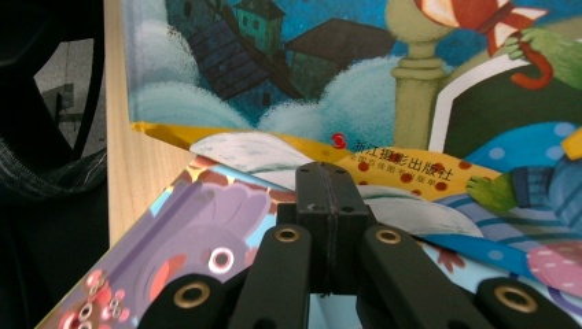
i need the depth for pixel x=269, y=151
(in m) No need to be exact.
=> 0.14
From this vantage point, how far off is pixel x=319, y=250? (in m) No need to be exact.
=> 0.08
Compare pixel x=239, y=98 with pixel x=356, y=241: which one is closer to the camera?
=> pixel x=356, y=241
Estimate the distance from the camera to pixel x=504, y=266. (in m) No need to be exact.
=> 0.12
How far back from the lens is pixel x=434, y=246? (in m) No need to be exact.
=> 0.13
Distance of pixel x=416, y=203 from the lens? (in m) No need to be exact.
=> 0.13
What's the length of the vector from pixel x=239, y=98 to pixel x=319, y=250? (in m) No need to be exact.
=> 0.09
How far from pixel x=269, y=151 is pixel x=356, y=241? (in m) No need to be exact.
=> 0.08
